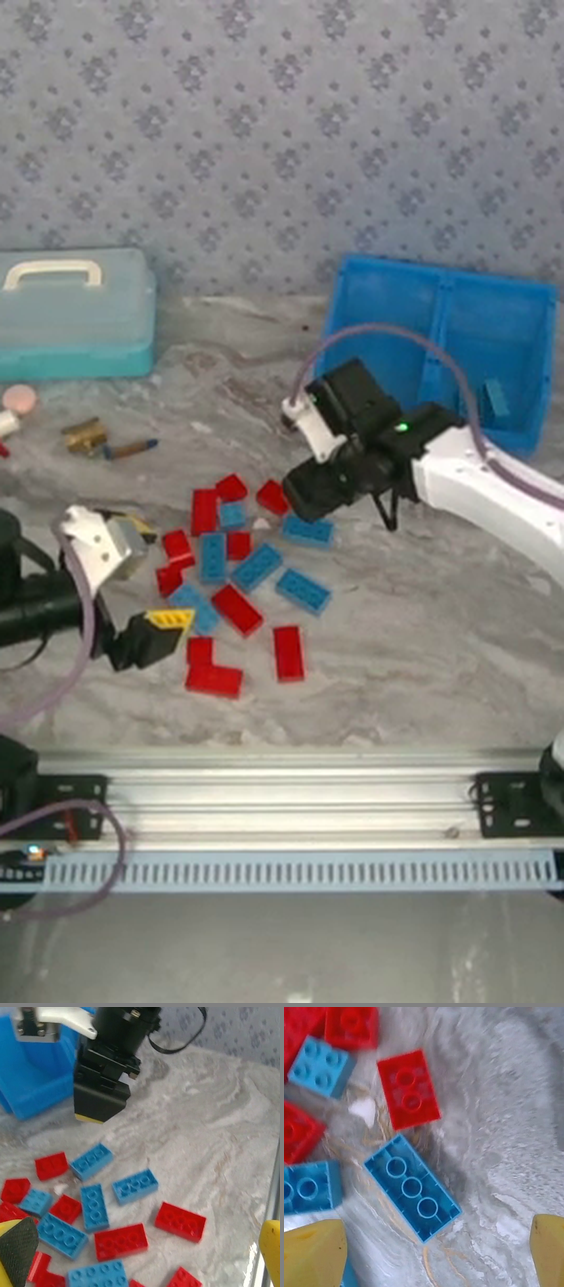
The blue brick @ 412,1186 is positioned to the gripper's left.
The axial distance from the jaws to the blue brick @ 412,1186 is 8.6 cm.
